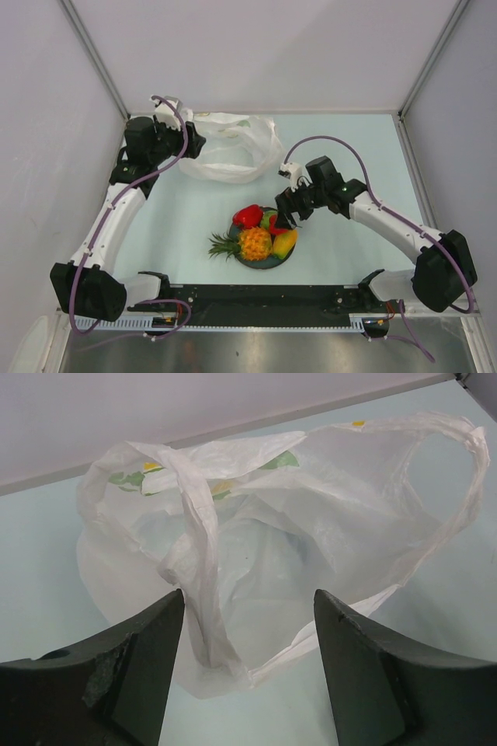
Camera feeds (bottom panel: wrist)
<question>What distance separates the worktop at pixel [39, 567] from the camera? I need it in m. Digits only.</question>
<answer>0.446</answer>
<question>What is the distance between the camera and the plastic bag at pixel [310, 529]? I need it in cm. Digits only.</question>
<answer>42.0</answer>
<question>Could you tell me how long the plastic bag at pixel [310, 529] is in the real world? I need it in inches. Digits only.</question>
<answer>17.9</answer>
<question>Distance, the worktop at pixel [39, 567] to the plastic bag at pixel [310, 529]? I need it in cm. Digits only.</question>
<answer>39.2</answer>
